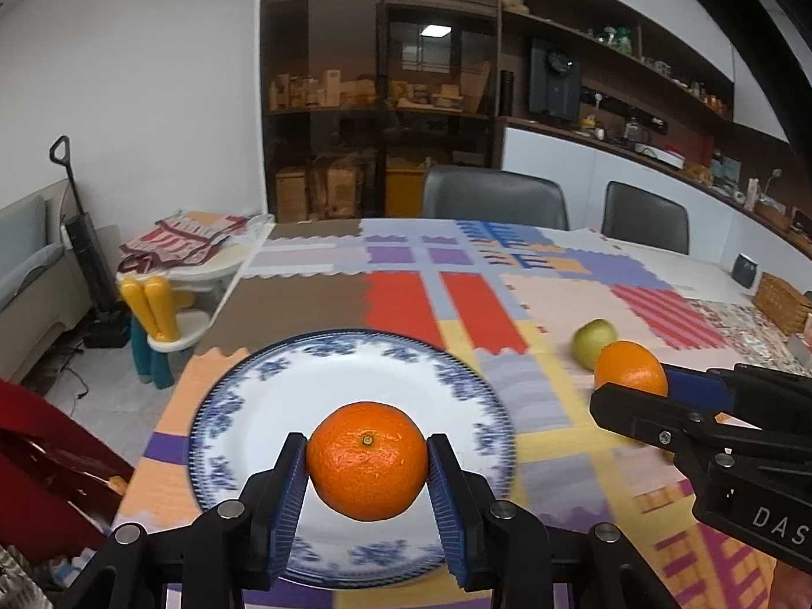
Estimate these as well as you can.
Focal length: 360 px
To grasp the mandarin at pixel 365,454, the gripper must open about 0.04 m.
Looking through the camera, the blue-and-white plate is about 0.27 m away.
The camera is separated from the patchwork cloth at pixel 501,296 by 0.42 m.
